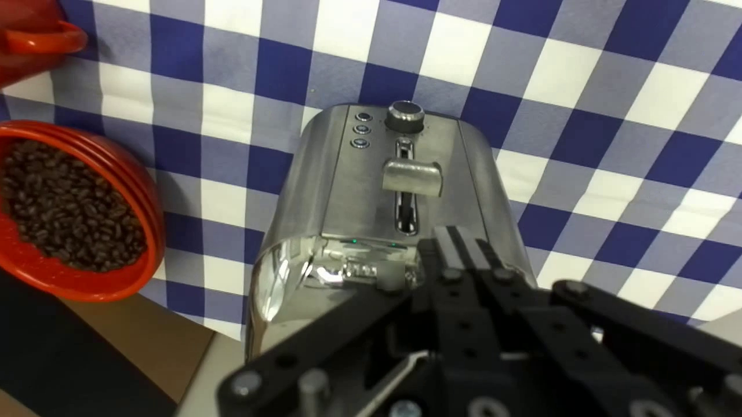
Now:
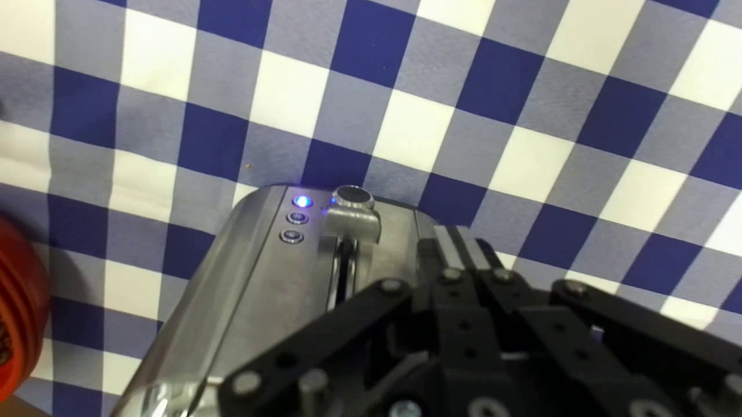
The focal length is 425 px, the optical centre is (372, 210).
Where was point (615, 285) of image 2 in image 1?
[638, 182]
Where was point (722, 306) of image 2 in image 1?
[740, 195]
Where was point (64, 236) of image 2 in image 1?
[167, 160]
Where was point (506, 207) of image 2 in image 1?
[539, 113]
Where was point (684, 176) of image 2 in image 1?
[706, 75]
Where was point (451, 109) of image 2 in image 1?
[488, 26]
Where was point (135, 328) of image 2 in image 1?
[227, 235]
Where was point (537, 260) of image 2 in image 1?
[567, 162]
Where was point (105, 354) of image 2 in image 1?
[205, 257]
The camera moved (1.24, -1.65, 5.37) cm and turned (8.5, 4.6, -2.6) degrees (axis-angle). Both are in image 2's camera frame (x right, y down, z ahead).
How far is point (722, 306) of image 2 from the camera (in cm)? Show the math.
Same point in image 1: (740, 195)
Lens distortion: small
With the camera's turn undone = (740, 195) rotated by (-8.5, -4.6, 2.6) degrees = (686, 272)
Shift in x = 686 - 722 = -36 px
Pixels from centre = 686 - 372 = 314 px
Depth = (focal length · move right - pixels from centre · move ahead) / shift = (425 · 1.24 - 314 · 5.37) / (-36) = (527 - 1686.18) / (-36) = -1159.18 / (-36) = 32.2 cm
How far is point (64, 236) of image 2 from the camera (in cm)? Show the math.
Same point in image 1: (167, 160)
Lens distortion: small
With the camera's turn undone = (167, 160) rotated by (-8.5, -4.6, 2.6) degrees = (126, 212)
Shift in x = 126 - 64 = 62 px
Pixels from centre = 126 - 372 = -246 px
Depth = (focal length · move right - pixels from centre · move ahead) / shift = (425 · 1.24 - (-246) · 5.37) / 62 = (527 - (-1321.02)) / 62 = 1848.02 / 62 = 29.8 cm
